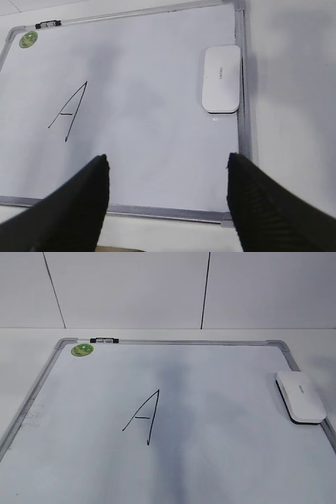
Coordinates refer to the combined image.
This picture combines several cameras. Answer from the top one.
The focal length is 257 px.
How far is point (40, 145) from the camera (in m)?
0.508
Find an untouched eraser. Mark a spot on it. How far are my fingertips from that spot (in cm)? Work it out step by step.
Where the fingertips would meet: pixel (166, 170), depth ≈ 12.1 cm
Untouched eraser: pixel (222, 78), depth ≈ 44.1 cm
Ahead = object depth - fingertip depth = 44.1 - 12.1 = 32.0 cm
Right of the fingertips ≈ 9.2 cm
Down from the fingertips ≈ -9.1 cm
Total distance = √(ahead² + right² + down²) = √(32.0² + 9.2² + (-9.1)²) = 34.5 cm
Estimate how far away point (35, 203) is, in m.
0.460
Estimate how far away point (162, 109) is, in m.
0.473
